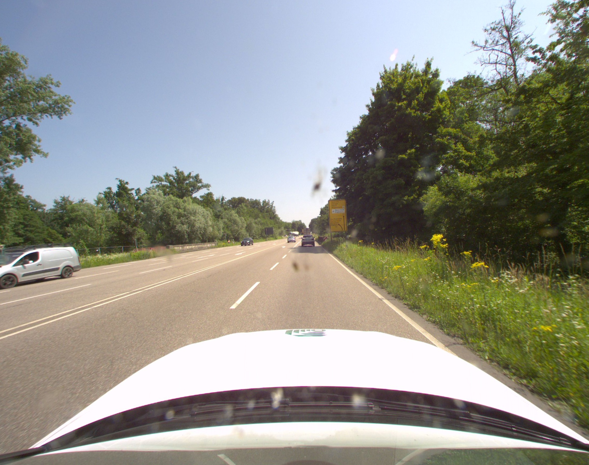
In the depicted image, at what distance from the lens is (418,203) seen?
21.9m

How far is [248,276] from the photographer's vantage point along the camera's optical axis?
979 centimetres

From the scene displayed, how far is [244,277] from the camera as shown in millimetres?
9460

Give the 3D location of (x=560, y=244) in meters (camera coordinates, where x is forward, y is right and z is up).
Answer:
(12.02, 13.29, -0.58)

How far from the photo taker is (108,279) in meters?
12.1

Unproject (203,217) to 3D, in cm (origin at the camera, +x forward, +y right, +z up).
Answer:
(6391, -2284, 374)

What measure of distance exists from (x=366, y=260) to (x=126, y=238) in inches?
1543

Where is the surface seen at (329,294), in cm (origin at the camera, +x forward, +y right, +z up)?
(635, 91, -158)

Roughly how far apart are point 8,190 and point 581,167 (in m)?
66.0

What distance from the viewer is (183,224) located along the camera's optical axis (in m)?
57.1

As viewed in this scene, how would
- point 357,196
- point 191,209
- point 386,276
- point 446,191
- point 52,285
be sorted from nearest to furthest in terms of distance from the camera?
point 386,276
point 52,285
point 446,191
point 357,196
point 191,209

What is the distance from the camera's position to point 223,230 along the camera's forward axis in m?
79.6

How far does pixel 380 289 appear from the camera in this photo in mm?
6953

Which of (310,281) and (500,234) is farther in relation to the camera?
(500,234)

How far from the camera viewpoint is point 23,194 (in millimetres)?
44727

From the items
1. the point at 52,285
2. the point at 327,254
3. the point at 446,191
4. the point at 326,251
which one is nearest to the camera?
the point at 52,285

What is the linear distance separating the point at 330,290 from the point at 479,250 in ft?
46.3

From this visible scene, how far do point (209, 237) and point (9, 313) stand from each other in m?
66.5

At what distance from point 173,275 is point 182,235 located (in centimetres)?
4831

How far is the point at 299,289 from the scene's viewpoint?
23.5ft

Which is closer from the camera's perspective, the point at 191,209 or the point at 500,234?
the point at 500,234

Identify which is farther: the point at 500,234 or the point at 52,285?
the point at 500,234

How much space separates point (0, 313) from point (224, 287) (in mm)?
5195
